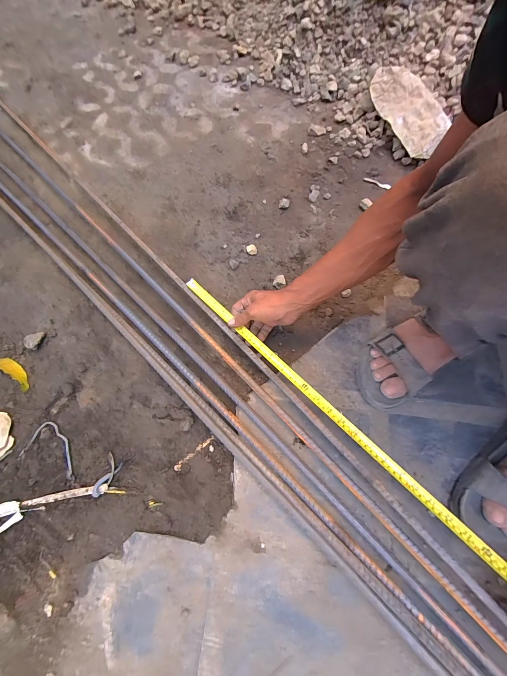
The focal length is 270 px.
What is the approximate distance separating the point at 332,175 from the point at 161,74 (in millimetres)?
671

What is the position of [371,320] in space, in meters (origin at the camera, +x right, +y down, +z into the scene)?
(0.224, -0.034, 0.512)

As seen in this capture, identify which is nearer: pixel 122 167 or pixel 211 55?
pixel 122 167

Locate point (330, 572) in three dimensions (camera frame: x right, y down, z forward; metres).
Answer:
(0.109, 0.331, 0.382)

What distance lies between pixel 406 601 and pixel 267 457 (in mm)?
246

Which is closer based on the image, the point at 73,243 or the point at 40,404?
the point at 40,404

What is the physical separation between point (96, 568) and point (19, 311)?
52.0 cm

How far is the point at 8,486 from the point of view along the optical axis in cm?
42.6

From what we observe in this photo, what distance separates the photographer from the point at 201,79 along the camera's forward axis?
0.838 meters

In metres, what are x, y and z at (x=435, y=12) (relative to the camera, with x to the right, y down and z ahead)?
(0.460, -0.823, 0.685)

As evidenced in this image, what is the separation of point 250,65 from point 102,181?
594 mm

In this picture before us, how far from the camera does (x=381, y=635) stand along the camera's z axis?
14.08 inches

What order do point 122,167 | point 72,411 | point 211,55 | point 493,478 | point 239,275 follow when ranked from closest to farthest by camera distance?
point 493,478 → point 72,411 → point 239,275 → point 122,167 → point 211,55

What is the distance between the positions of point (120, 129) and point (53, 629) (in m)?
1.088

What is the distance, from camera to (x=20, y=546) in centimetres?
39.0

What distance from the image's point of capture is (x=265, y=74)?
0.828 metres

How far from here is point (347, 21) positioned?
748 millimetres

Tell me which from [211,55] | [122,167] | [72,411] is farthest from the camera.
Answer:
[211,55]

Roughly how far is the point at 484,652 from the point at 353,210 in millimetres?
762

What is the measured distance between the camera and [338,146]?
2.383 ft

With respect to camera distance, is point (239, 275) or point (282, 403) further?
point (239, 275)

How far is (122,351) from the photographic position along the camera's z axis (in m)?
0.542

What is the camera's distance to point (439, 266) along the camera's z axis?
16.5 cm
